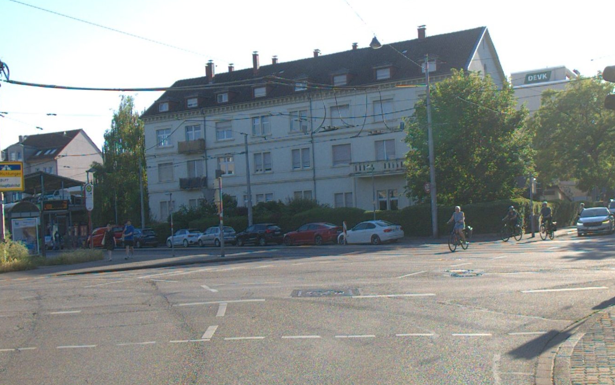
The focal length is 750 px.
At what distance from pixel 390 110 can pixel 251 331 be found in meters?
60.0

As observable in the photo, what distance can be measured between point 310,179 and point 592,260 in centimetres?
5350

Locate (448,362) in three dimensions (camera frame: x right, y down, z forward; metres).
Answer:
(1.45, 1.66, 7.63)

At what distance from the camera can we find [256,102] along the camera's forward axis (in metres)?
74.7

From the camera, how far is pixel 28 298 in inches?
613

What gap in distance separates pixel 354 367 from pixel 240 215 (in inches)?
2483

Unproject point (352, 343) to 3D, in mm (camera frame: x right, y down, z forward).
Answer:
(531, 1682, 8686)

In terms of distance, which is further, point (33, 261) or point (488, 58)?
point (488, 58)

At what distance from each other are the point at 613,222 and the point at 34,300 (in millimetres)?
34173

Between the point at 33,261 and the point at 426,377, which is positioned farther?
the point at 33,261

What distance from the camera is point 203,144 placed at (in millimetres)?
77974

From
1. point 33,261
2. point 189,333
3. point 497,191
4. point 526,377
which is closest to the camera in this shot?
point 526,377

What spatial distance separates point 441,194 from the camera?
172 ft

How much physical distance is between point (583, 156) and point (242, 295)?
231ft

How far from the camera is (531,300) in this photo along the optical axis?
12.0 meters

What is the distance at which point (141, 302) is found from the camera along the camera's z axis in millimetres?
13603

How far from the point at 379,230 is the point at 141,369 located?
37467 mm

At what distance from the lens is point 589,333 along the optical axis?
891 centimetres

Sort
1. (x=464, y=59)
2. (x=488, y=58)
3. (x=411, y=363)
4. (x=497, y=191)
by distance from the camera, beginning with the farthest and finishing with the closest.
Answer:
(x=488, y=58), (x=464, y=59), (x=497, y=191), (x=411, y=363)

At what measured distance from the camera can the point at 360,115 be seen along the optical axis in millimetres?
69631

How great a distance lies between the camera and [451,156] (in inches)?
1895

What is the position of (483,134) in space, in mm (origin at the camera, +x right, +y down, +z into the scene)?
(11472, -3619, 48846)

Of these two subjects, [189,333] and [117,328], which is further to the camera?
[117,328]
